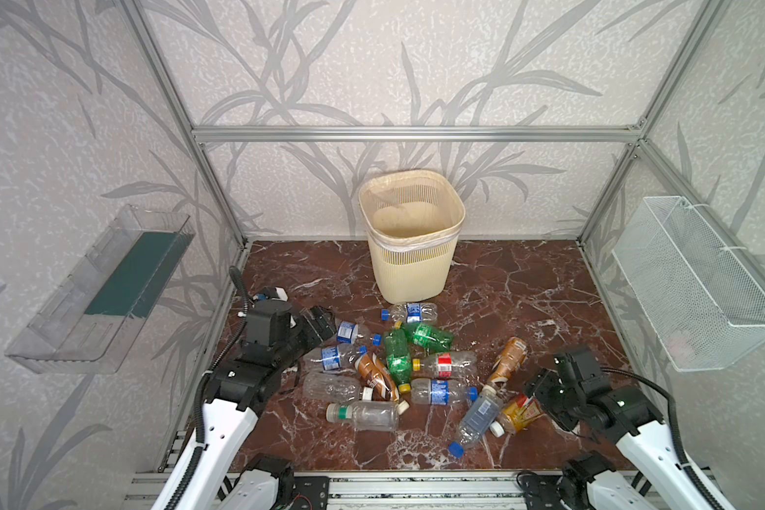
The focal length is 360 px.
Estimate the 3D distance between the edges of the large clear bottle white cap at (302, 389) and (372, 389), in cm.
16.6
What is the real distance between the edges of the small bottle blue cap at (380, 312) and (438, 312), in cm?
16.4
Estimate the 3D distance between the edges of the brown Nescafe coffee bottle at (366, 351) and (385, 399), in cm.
12.2
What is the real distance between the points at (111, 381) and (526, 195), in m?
1.184
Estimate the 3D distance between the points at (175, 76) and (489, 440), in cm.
113.6
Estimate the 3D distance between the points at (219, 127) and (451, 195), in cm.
64.7
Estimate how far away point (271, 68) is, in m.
0.864
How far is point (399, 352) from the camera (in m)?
0.909
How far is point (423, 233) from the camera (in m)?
0.831
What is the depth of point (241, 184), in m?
1.114
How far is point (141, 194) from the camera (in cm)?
81.9
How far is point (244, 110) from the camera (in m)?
0.939
